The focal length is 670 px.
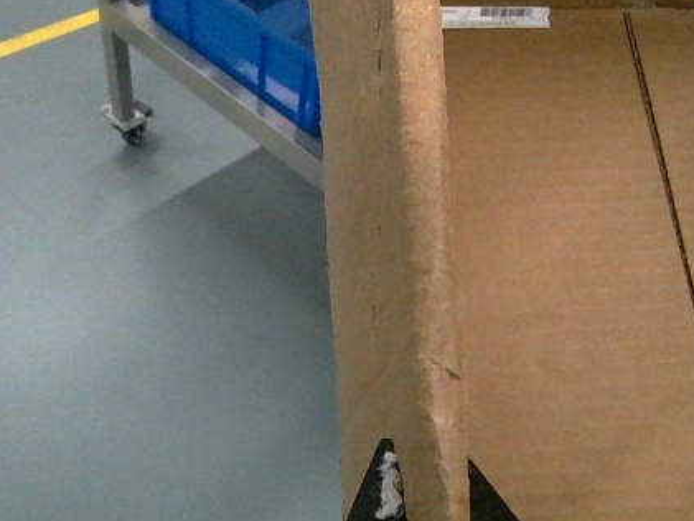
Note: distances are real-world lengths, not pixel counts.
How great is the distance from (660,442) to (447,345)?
0.22 m

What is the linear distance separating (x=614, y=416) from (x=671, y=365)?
3.5cm

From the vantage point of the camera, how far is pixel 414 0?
0.266 ft

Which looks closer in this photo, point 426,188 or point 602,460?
point 426,188

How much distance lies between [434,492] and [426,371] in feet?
0.04

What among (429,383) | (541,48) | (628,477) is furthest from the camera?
(541,48)

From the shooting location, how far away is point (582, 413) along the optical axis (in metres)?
0.26

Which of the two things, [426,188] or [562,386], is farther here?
[562,386]

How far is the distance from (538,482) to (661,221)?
0.426 feet

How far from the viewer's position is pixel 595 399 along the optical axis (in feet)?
0.85

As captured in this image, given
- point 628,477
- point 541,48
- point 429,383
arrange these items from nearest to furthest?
point 429,383 → point 628,477 → point 541,48

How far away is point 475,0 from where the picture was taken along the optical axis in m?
0.32

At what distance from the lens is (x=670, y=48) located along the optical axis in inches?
12.86

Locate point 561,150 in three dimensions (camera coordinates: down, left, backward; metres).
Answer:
(-0.049, -0.096, -0.302)

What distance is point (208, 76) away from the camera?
1186mm

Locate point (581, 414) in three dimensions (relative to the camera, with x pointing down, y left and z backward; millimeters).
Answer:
(60, -92, -255)

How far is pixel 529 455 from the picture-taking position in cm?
24.8

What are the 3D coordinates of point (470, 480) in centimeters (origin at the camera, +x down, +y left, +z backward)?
(2.7, -1.5, -8.0)

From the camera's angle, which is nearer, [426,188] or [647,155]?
[426,188]

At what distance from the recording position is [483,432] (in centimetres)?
25.0

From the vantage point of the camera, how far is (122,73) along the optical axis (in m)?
1.40

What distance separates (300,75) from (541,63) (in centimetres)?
79.6

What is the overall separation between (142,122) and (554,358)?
1.41 metres
